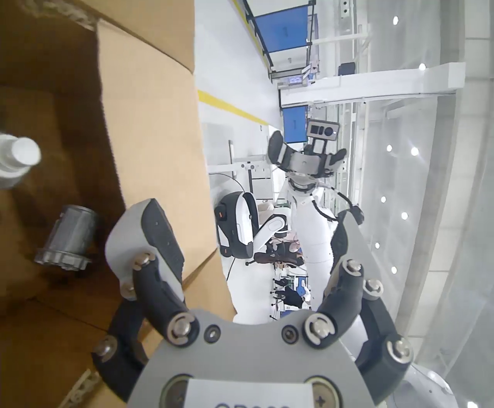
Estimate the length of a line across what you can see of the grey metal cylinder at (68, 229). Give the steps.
Actual span ≈ 6.7 cm
Edge pixels: (60, 267), (75, 205)
Span in pixels = sqrt((75 - 60)^2 + (267 - 205)^2) = 64 px
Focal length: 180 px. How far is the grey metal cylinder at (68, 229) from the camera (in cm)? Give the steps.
Depth = focal length * actual span / span in pixels = 180 * 6.7 / 64 = 18.8 cm
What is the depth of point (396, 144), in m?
6.075
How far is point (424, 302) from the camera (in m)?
5.920
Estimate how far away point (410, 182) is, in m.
5.992
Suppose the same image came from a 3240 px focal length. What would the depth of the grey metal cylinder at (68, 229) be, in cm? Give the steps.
Depth = focal length * actual span / span in pixels = 3240 * 6.7 / 64 = 339.2 cm
